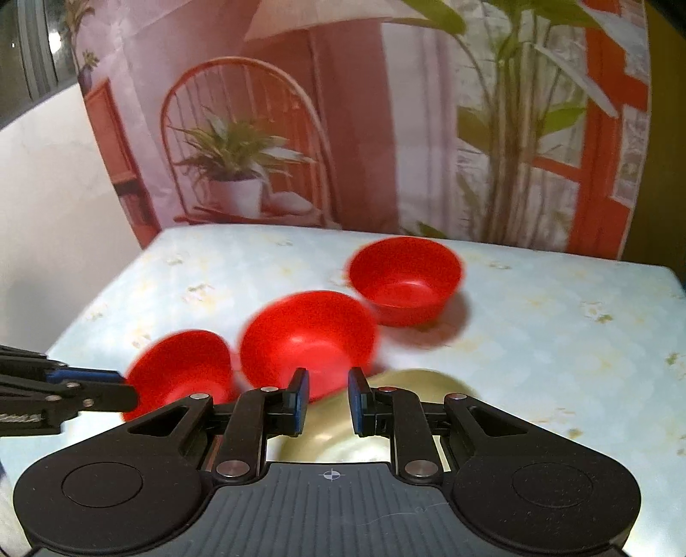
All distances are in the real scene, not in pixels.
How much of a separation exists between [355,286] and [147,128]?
66.3cm

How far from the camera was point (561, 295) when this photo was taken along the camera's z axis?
308 millimetres

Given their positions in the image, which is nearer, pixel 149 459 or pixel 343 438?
pixel 149 459

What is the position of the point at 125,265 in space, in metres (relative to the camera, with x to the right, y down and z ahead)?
(-0.788, -0.131, 1.044)

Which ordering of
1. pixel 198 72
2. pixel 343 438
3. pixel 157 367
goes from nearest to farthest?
pixel 343 438
pixel 157 367
pixel 198 72

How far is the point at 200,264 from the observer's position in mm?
478

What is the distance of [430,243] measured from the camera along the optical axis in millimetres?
334

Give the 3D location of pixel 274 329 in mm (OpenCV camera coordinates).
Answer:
(-53, 28, 296)

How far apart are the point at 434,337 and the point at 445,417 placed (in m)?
0.23

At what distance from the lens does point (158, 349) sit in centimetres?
27.8

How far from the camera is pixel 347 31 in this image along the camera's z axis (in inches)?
13.06

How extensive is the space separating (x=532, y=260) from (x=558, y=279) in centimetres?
4.9

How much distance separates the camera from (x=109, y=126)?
618mm

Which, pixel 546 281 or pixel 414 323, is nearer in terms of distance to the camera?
pixel 414 323

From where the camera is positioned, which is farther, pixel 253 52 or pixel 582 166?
pixel 253 52

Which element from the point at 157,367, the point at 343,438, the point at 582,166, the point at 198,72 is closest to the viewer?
the point at 343,438

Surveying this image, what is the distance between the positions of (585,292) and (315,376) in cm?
33.5

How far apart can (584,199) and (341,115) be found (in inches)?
15.29

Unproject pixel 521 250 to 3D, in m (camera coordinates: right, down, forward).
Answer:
(0.270, -0.071, 0.396)

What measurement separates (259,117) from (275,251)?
0.25 m

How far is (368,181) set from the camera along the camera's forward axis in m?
0.50

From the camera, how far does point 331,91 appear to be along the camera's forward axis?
1.349 ft

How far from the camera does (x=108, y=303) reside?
1.453 ft
